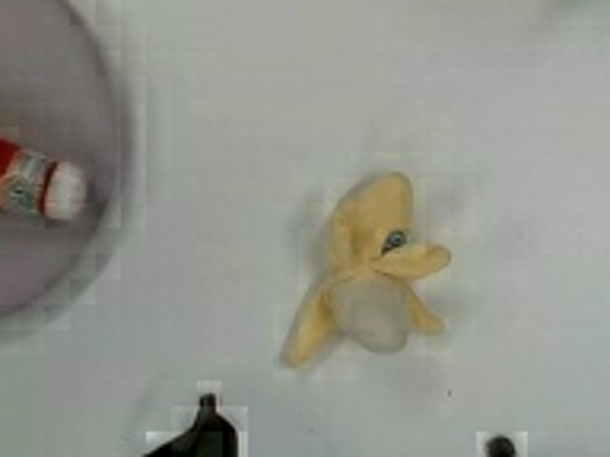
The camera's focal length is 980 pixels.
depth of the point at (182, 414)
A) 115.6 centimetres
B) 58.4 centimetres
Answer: B) 58.4 centimetres
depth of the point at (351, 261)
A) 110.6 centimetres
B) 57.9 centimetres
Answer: B) 57.9 centimetres
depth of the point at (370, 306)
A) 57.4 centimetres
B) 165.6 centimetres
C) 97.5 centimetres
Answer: A) 57.4 centimetres
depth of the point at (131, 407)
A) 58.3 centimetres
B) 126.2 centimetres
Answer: A) 58.3 centimetres
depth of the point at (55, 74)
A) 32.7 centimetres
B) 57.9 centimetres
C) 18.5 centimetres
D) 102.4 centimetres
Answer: B) 57.9 centimetres
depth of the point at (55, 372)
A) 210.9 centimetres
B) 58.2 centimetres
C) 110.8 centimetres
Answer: B) 58.2 centimetres
